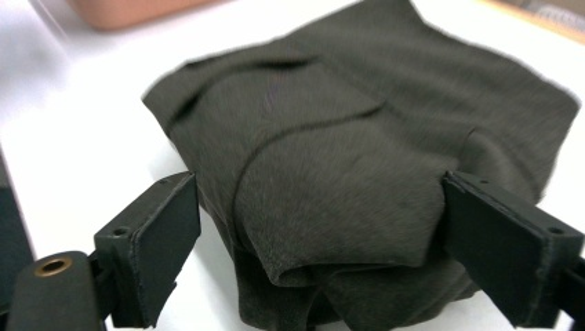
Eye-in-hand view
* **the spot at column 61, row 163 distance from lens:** 202 mm
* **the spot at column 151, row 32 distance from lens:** 314 mm
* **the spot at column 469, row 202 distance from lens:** 78 mm
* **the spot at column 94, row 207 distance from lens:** 182 mm
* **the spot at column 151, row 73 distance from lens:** 269 mm
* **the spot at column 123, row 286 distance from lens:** 63 mm
